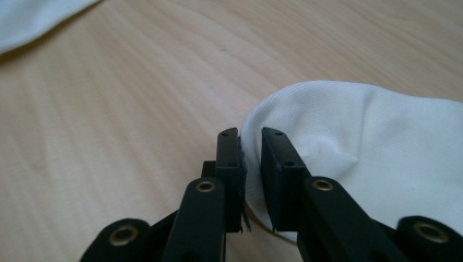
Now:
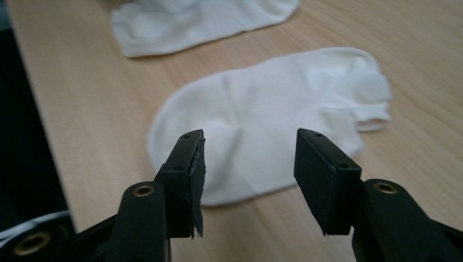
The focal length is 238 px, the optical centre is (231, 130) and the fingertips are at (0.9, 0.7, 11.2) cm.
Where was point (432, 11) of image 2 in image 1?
out of view
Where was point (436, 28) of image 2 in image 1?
[337, 11]
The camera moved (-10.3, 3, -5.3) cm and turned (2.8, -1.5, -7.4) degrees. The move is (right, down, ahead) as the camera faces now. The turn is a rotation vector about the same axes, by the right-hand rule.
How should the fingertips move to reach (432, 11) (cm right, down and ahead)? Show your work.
In image 1: out of view, so can't triangulate
Estimated depth ≈ 23.4 cm
Right of the camera ≈ 20.0 cm
Down from the camera ≈ -11.8 cm
From the fingertips = (right, down, depth) - fingertips = (20.0, -11.8, 23.4) - (0.9, 0.7, 11.2) = (19.1, -12.5, 12.2) cm
Between the fingers? no
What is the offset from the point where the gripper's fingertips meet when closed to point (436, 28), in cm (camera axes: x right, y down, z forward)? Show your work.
In image 1: (337, 11)
Lens distortion: small
With the camera's turn undone = (337, 11) rotated by (-2.8, 1.5, 7.4) degrees = (356, 39)
Parallax in x = 356 - 436 = -80 px
Pixels from centre = 356 - 231 = 125 px
Depth = (focal length × move right - pixels from centre × move ahead) / parallax = (238 × (-10.3) - 125 × (-5.3)) / (-80) = (-2451.4 - (-662.5)) / (-80) = -1788.9 / (-80) = 22.4 cm
Right of the camera ≈ 19.5 cm
Down from the camera ≈ -9.7 cm
From the fingertips = (right, down, depth) - fingertips = (19.5, -9.7, 22.4) - (0.9, 0.7, 11.2) = (18.6, -10.4, 11.2) cm
Between the fingers? no
